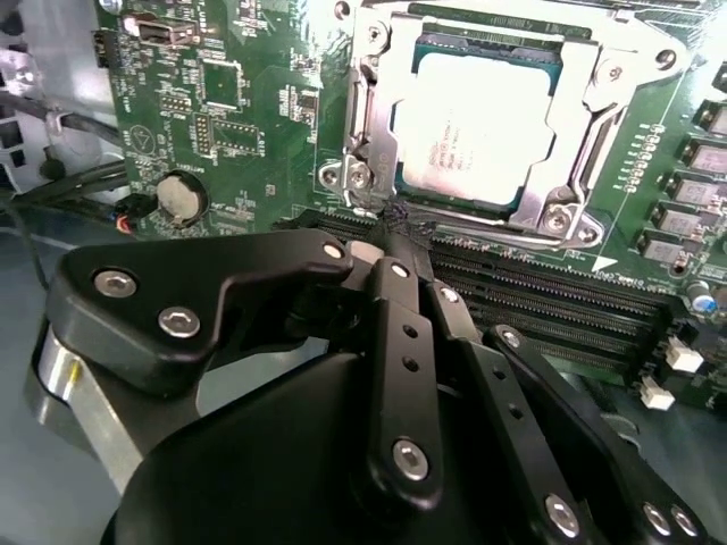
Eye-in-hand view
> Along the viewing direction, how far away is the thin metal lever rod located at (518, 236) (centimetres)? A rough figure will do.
16 centimetres
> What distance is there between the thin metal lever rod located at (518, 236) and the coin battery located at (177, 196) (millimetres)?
139 millimetres
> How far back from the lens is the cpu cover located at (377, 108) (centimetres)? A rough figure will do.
15 centimetres
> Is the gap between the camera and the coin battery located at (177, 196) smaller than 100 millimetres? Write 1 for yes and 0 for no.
0
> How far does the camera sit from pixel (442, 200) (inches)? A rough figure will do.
6 inches
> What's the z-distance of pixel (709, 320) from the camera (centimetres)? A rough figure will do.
16 centimetres
